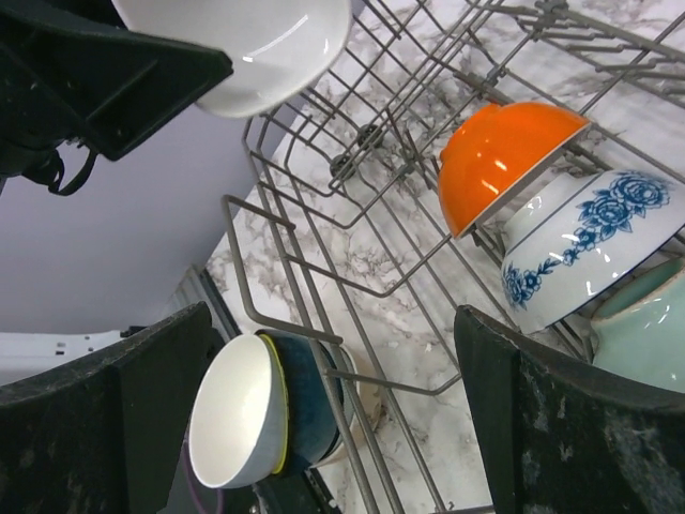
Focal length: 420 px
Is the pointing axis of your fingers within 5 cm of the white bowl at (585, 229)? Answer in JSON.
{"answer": false}
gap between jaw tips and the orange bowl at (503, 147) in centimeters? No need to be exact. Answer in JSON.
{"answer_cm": 18}
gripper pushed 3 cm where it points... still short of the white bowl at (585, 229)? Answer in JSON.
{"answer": true}
